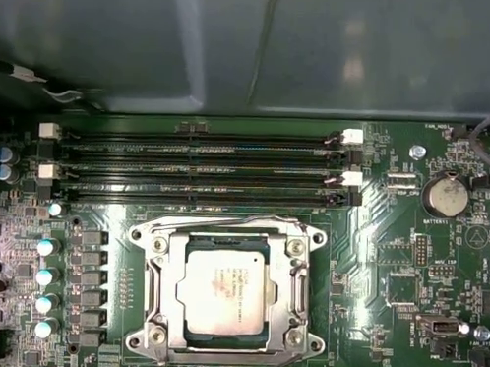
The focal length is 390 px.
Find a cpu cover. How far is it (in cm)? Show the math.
Position in the image: (162, 285)
Edge pixels: (144, 289), (308, 291)
Size in the image = sqrt((308 - 144)**2 + (291 - 289)**2) = 164 px
True size ~ 8.3 cm
Depth = focal length * true size / size in the image = 390 * 8.3 / 164 = 19.7 cm
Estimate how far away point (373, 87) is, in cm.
16.7
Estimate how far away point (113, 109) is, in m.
0.203
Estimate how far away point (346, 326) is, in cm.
20.3
